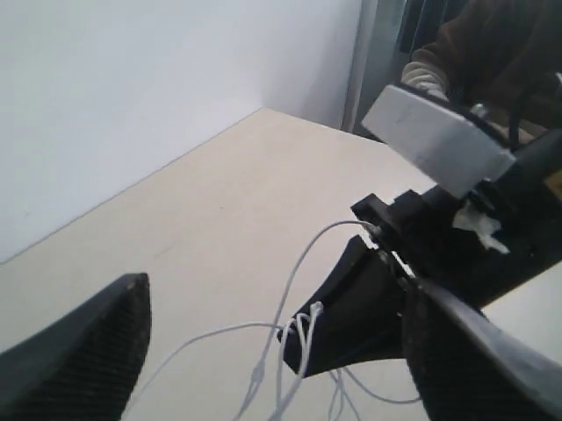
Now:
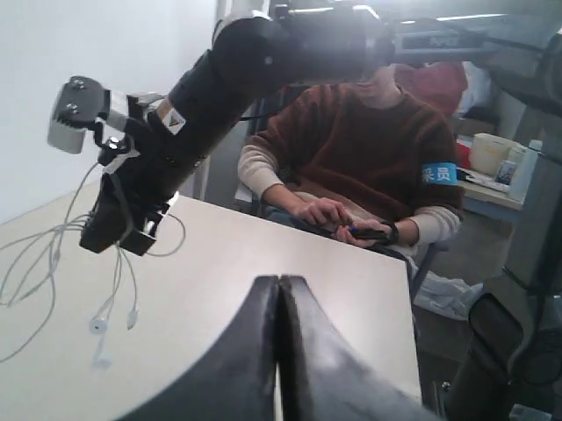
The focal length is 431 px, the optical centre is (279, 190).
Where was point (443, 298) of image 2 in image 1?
out of view
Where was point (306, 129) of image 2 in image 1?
[492, 37]
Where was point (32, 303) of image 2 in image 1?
[196, 257]
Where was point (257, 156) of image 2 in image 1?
[425, 76]
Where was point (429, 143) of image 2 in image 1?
out of view
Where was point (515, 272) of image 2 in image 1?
out of view
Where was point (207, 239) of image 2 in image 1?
[369, 184]
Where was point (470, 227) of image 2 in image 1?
out of view
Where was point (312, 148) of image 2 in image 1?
[497, 62]
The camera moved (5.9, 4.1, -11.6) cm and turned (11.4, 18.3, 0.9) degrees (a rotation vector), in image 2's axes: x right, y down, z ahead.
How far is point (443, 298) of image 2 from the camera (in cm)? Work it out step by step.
Same point in image 1: out of view, so can't triangulate
Depth by eye: about 233.5 cm
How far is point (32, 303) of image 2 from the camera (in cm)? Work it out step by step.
Same point in image 1: (196, 257)
Lens distortion: small
With the camera's turn undone = (196, 257) rotated by (-11.4, -18.3, -0.9) degrees = (30, 368)
Parallax in y = 368 - 303 = 65 px
Pixels from centre = 368 - 190 = 178 px
Depth = (focal length * move down - pixels from centre * move ahead) / parallax = (431 * 4.1 - 178 * (-11.6)) / 65 = (1767.1 - (-2064.8)) / 65 = 3831.9 / 65 = 59.0 cm
